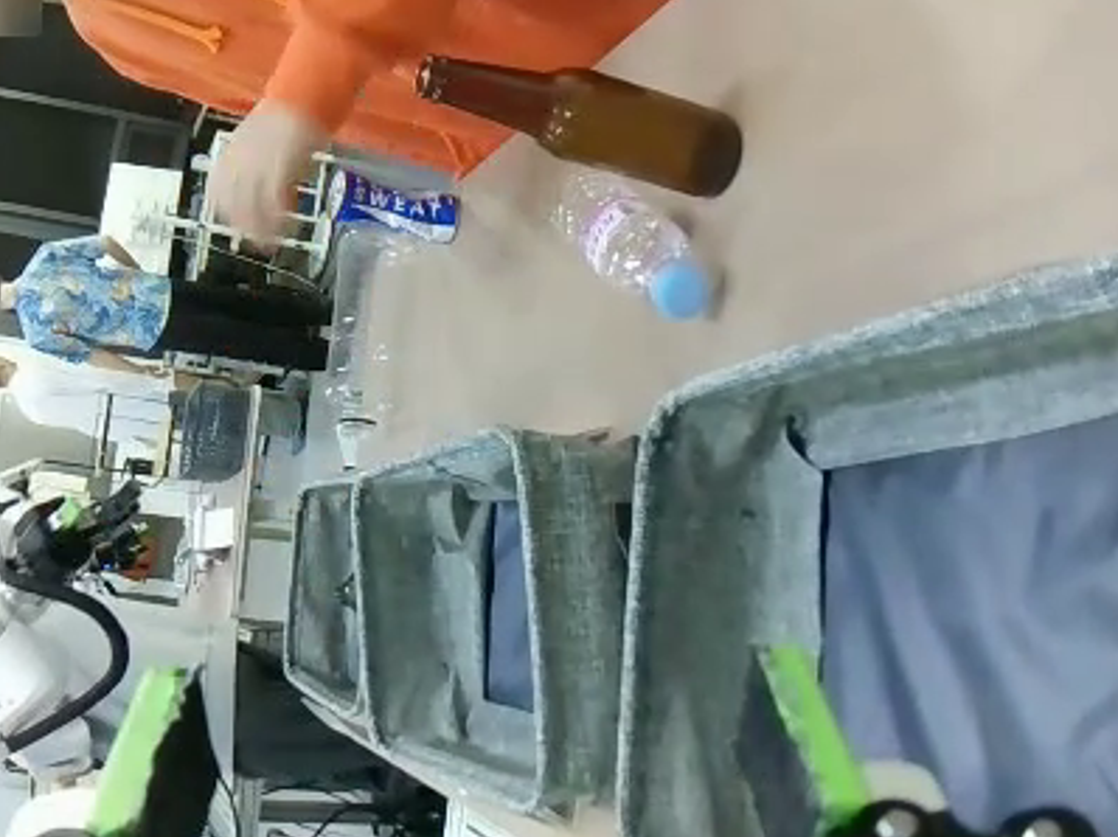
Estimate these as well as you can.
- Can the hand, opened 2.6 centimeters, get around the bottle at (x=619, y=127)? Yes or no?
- no
